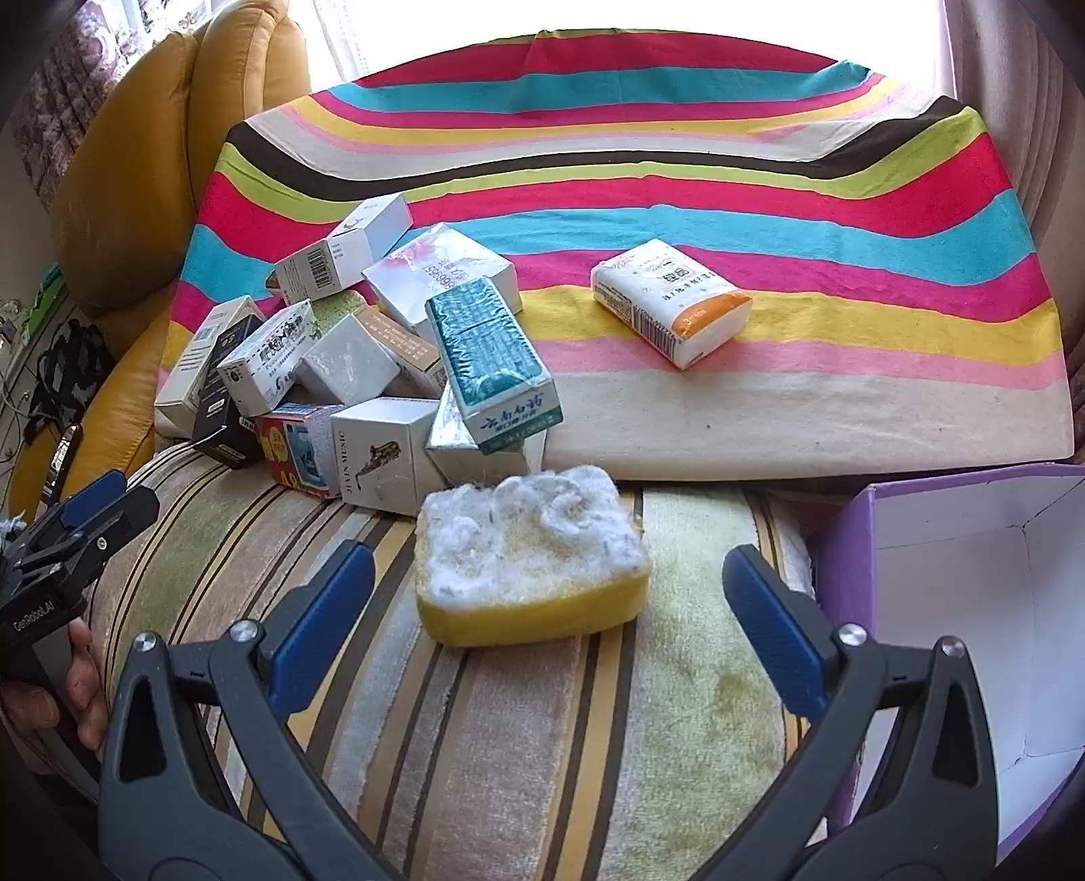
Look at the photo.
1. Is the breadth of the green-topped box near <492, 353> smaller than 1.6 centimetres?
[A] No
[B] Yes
[A]
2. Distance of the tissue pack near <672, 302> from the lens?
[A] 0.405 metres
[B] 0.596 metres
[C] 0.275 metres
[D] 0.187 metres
[D]
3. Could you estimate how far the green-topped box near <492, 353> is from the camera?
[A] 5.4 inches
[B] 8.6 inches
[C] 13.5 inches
[A]
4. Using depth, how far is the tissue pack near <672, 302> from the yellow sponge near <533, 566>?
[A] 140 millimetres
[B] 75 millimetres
[A]
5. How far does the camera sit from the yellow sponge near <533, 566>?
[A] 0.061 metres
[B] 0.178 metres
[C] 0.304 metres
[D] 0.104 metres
[D]
